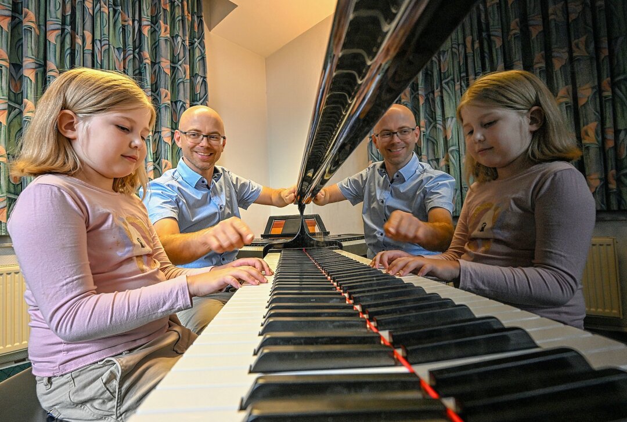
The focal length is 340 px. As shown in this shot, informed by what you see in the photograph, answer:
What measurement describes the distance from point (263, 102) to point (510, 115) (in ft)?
7.84

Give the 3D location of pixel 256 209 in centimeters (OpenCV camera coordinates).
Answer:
(-40, -1, 240)

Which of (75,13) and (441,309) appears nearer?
(441,309)

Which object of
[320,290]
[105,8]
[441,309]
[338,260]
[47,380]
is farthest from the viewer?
[105,8]

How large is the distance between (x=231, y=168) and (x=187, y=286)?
185 centimetres

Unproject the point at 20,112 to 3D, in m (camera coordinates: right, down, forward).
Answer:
(-1.13, -0.38, 1.31)

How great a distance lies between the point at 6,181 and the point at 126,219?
105cm

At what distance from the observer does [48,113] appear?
0.54 m

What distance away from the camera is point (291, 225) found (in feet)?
4.92

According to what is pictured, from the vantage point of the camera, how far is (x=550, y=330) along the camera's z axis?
0.71 feet

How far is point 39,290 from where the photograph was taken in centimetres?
43

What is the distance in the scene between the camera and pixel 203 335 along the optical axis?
291mm

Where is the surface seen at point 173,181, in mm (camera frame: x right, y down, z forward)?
(-468, -98, 1139)

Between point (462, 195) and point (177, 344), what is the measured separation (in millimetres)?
541

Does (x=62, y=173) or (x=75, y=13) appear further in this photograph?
(x=75, y=13)

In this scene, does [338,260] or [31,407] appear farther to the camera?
[338,260]

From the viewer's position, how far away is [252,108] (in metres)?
2.39

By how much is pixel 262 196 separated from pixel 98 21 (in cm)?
107

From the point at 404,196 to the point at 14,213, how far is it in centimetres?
60

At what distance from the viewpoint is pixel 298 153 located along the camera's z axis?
232 cm

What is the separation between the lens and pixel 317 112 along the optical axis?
31cm

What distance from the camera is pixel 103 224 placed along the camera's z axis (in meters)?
0.54

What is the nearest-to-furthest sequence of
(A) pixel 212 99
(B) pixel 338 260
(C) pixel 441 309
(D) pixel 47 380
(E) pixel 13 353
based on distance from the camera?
1. (C) pixel 441 309
2. (D) pixel 47 380
3. (B) pixel 338 260
4. (E) pixel 13 353
5. (A) pixel 212 99
